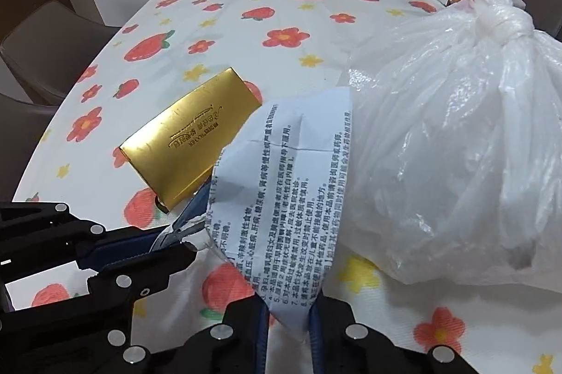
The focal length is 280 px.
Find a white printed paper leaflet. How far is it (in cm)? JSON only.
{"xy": [288, 206], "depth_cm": 9.3}
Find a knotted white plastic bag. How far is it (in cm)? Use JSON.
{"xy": [496, 159], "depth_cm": 6.2}
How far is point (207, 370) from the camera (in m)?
0.062
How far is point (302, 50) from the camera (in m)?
0.277
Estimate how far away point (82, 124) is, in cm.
26.0
